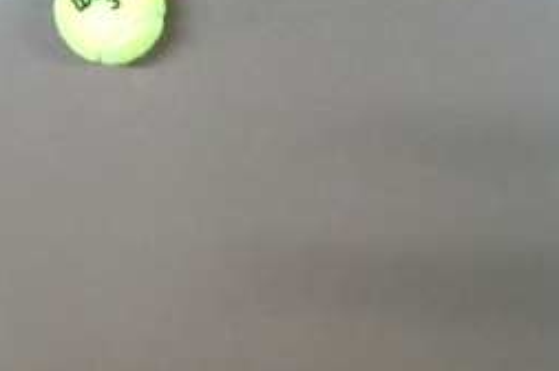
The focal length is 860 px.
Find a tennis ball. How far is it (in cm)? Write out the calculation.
Pixel: (107, 5)
Endpoints: (54, 8), (164, 8)
Span in pixels = 164 - 54 = 110 px
True span ≈ 6.7 cm
Distance = focal length * true span / span in pixels = 860 * 6.7 / 110 = 52.4 cm
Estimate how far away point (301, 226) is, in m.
0.58
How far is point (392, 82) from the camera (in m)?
0.56
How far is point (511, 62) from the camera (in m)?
0.55
